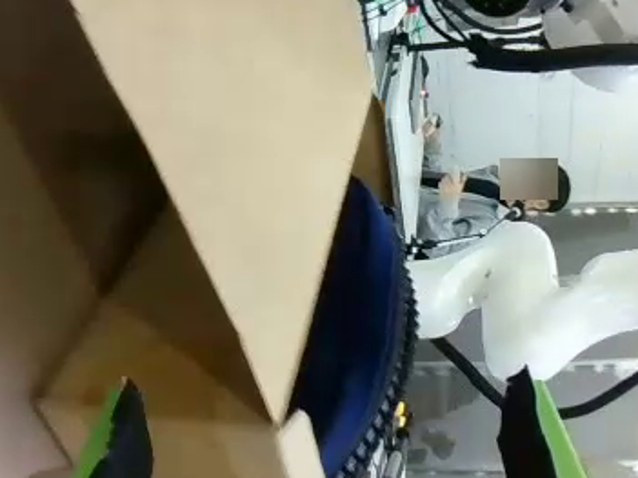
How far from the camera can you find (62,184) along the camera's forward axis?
22.5 centimetres

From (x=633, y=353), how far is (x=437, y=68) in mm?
1800

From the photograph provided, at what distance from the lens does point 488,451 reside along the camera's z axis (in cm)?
290.8

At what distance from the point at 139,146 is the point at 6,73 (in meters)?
0.091

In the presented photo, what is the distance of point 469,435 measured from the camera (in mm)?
2983

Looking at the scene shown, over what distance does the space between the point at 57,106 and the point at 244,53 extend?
78 millimetres

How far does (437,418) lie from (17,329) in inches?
121.62

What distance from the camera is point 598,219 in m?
3.771

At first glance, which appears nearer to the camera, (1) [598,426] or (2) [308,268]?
(2) [308,268]

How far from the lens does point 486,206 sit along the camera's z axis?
2.383 meters

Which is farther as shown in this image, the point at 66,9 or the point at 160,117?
the point at 66,9

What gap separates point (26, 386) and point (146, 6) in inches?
5.26

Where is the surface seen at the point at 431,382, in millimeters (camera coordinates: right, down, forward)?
(569, 725, 3238)

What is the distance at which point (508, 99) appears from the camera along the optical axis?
341.9 centimetres

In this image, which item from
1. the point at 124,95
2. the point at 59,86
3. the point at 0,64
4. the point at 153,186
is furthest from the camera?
the point at 153,186

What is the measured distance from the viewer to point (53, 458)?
0.704ft

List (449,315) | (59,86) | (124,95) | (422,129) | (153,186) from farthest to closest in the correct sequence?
(422,129) > (449,315) > (153,186) > (59,86) > (124,95)

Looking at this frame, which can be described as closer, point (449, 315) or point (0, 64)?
point (0, 64)

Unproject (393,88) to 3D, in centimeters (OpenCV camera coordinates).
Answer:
(23.2, -46.1, 197.9)

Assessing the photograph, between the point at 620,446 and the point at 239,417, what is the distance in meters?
3.044

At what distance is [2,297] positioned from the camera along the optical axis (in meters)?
0.193

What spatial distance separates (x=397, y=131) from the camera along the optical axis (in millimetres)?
1956

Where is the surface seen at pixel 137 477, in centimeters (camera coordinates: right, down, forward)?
(-3.7, 5.0, 12.6)
